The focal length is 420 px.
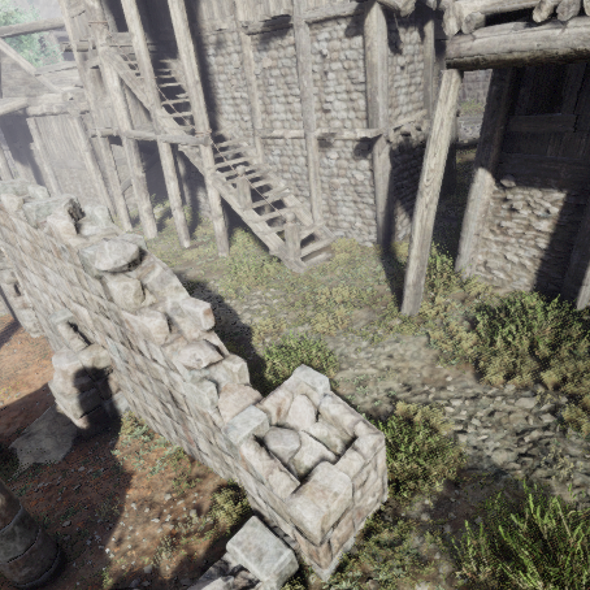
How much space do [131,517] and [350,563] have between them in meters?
3.59

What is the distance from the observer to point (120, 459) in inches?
293

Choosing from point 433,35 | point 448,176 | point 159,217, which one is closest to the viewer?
point 433,35

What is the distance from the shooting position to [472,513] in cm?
471

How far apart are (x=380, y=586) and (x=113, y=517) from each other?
4299mm

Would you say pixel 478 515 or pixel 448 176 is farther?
pixel 448 176

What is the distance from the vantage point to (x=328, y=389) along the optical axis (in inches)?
206

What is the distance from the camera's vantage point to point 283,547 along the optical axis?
14.8ft

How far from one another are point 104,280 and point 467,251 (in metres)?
7.90

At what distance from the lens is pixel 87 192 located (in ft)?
75.1

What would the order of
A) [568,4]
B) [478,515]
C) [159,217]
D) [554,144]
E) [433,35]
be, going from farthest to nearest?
[159,217] → [433,35] → [554,144] → [568,4] → [478,515]

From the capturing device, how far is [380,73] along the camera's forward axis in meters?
11.0

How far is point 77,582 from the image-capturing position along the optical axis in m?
5.26

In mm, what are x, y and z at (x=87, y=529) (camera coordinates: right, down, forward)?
(-3111, 3578, 6329)

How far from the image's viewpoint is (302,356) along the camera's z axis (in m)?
8.40

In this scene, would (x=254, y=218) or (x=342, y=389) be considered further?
(x=254, y=218)

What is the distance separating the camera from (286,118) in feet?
45.2

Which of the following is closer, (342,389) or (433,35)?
(342,389)

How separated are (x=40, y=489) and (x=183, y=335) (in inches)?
164

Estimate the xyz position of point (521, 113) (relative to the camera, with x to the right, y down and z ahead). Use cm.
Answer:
(468, -368, 848)

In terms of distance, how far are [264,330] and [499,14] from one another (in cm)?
759

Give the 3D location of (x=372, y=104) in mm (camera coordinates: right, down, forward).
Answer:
(2097, -4958, 11285)

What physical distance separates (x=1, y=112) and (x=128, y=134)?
36.0 ft
